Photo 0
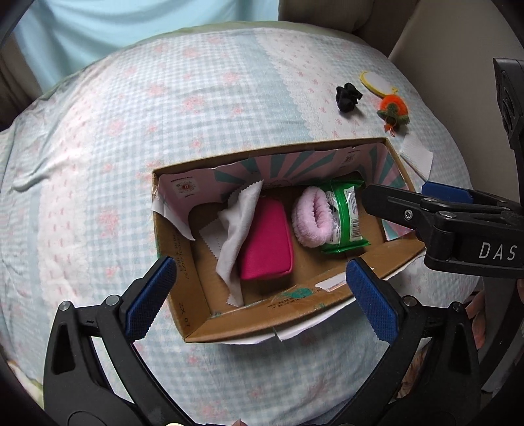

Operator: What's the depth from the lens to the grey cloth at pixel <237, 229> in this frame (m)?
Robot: 0.215 m
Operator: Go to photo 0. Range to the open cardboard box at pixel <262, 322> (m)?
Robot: 0.156 m
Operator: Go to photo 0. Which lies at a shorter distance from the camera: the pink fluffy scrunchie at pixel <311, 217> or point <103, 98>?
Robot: the pink fluffy scrunchie at pixel <311, 217>
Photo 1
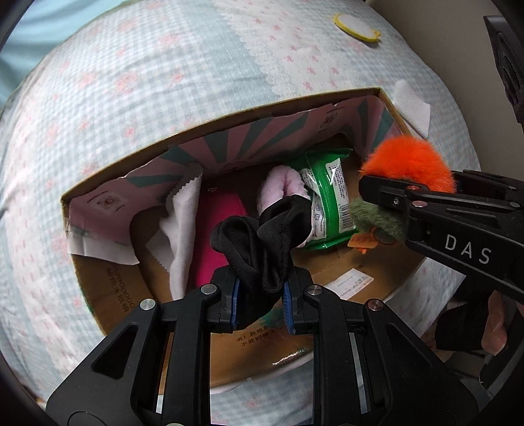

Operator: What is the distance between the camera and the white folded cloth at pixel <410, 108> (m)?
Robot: 0.281 m
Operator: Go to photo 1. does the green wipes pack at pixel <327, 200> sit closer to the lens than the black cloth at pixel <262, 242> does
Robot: no
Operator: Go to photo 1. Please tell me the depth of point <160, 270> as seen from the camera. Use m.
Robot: 0.187 m
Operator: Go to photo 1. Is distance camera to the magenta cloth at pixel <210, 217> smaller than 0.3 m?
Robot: yes
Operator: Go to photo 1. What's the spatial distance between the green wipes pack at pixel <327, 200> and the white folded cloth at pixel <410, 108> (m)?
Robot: 0.301 m
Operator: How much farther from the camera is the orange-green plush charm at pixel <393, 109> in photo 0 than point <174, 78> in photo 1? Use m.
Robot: 0.124 m
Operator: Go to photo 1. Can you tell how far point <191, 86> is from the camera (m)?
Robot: 0.231 m
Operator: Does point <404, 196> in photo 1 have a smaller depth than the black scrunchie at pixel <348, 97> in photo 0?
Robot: yes
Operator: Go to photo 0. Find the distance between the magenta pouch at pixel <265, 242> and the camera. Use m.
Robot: 0.230 m
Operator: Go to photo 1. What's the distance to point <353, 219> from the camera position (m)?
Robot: 0.134 m
